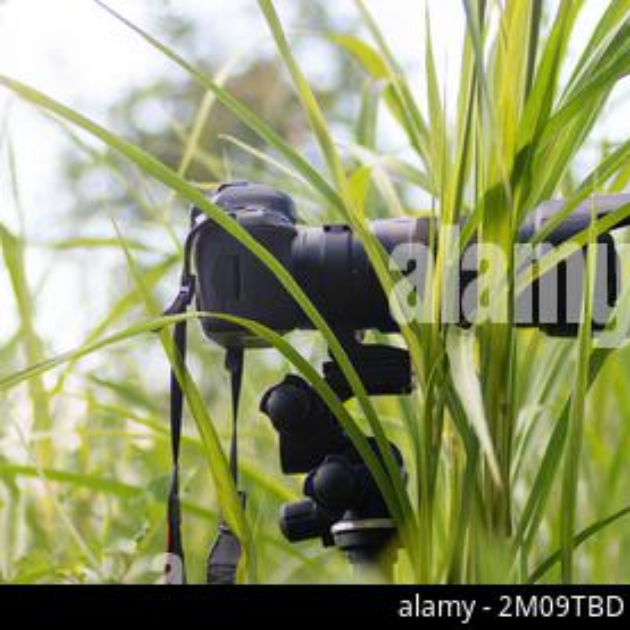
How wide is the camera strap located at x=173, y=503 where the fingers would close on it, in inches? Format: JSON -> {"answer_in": 1.7}
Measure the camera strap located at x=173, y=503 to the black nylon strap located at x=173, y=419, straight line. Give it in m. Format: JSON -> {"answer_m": 0.055}
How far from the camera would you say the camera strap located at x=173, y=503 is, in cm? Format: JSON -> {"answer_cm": 136.7}
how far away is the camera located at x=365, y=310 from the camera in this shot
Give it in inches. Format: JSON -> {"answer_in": 54.4}
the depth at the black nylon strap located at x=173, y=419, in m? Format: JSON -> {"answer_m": 1.370}
